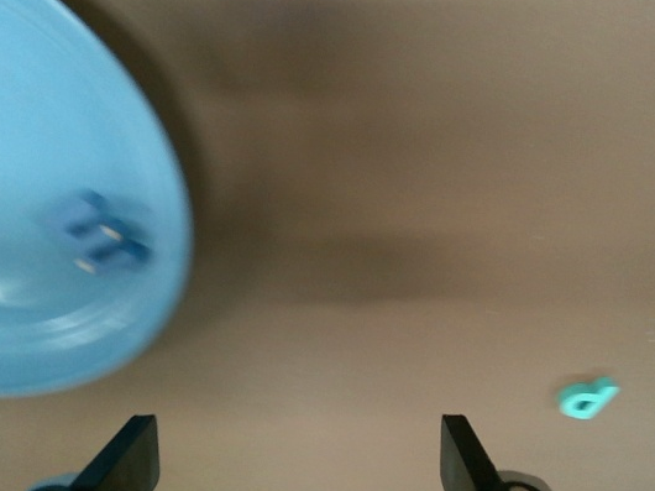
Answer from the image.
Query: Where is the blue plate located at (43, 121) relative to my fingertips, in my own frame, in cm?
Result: left: 9.9; up: 10.7; forward: 2.6
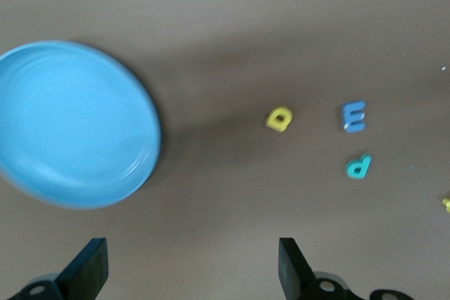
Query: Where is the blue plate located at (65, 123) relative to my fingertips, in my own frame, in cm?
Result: left: 16.1; up: 6.0; forward: 17.9
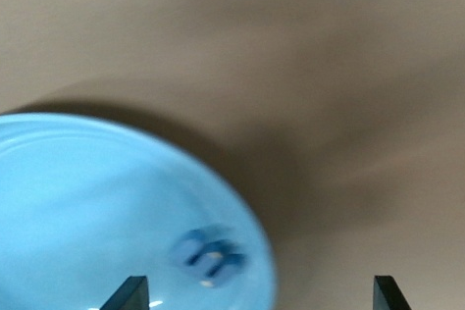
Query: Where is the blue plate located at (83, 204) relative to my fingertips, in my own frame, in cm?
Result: left: 9.7; up: 2.5; forward: 3.8
